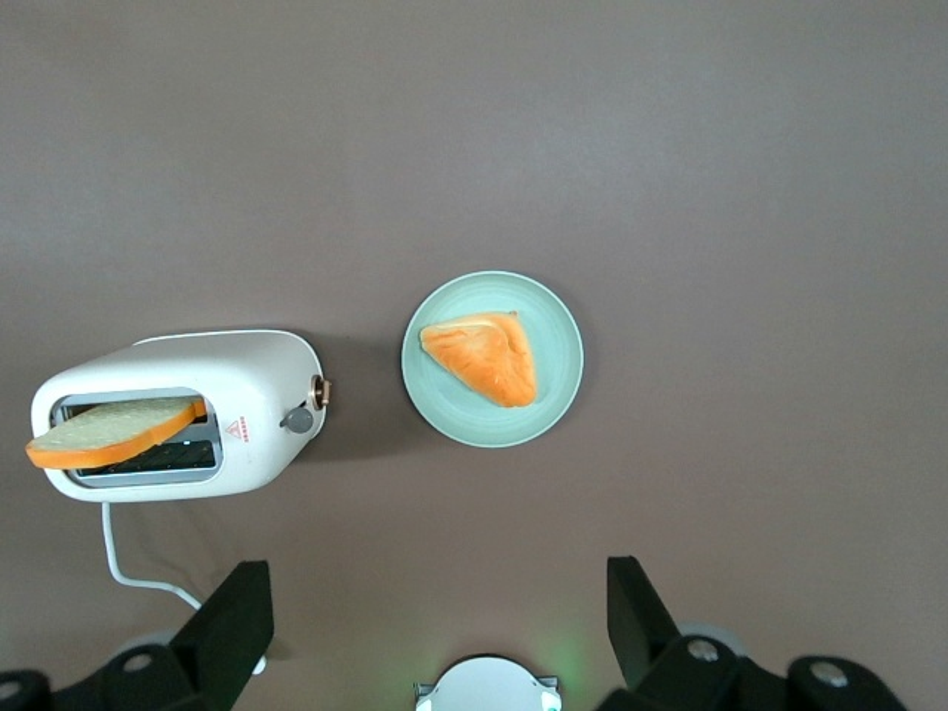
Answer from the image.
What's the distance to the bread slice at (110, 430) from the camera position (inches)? 18.3 in
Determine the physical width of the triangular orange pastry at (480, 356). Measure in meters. 0.092 m
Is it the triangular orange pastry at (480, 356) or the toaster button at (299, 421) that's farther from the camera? the triangular orange pastry
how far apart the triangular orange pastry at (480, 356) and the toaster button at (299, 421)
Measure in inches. 7.7 in
